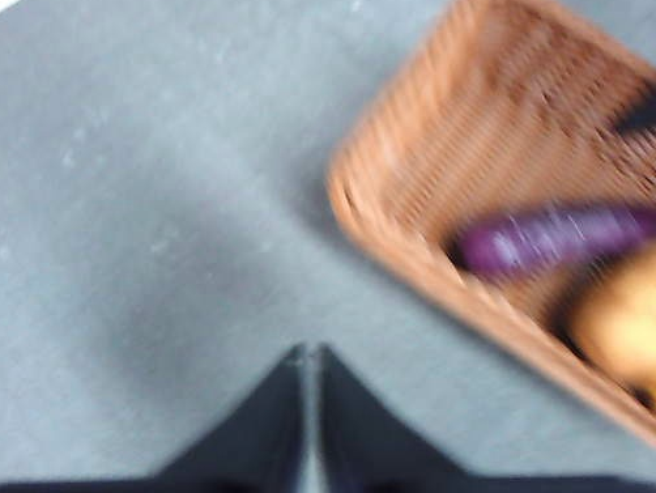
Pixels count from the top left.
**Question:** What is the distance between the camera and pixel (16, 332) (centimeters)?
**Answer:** approximately 49.7 cm

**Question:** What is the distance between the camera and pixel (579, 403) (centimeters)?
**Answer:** approximately 44.6 cm

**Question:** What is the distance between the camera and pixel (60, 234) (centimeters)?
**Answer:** approximately 53.3 cm

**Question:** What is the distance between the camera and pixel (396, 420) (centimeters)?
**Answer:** approximately 9.3 cm

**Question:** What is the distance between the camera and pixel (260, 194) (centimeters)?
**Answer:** approximately 53.8 cm

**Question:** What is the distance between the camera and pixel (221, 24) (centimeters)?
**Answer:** approximately 62.5 cm

